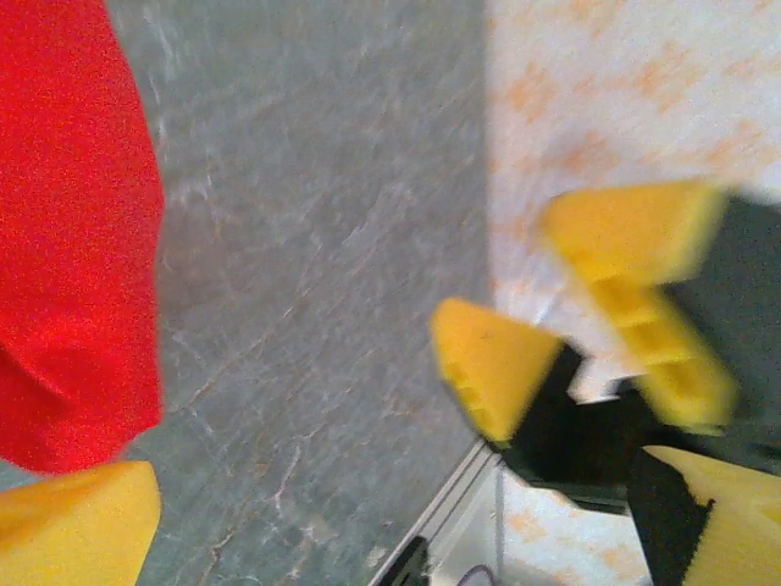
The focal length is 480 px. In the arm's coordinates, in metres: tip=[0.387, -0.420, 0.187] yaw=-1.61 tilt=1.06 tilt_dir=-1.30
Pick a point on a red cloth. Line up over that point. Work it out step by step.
Red cloth: at (79, 180)
Spot straight below the gripper: (37, 358)
Gap right in the image ≈ 0.023 m
Gap up in the image ≈ 0.064 m
Image right, in the arm's axes = (cos(yaw), sin(yaw)) = (cos(-1.61), sin(-1.61)) = (-0.039, -0.999)
Image up, in the arm's axes = (-sin(yaw), cos(yaw)) = (0.999, -0.039)
Move = gap right × image right + gap up × image up = 0.023 × (-0.039, -0.999) + 0.064 × (0.999, -0.039) = (0.063, -0.025) m
New position = tip + move = (0.387, -0.420) + (0.063, -0.025) = (0.450, -0.445) m
Distance to move = √(0.063² + (-0.025)²) = 0.068 m
Lined up to begin with (within 0.02 m)? 0.068 ≥ 0.02, so no
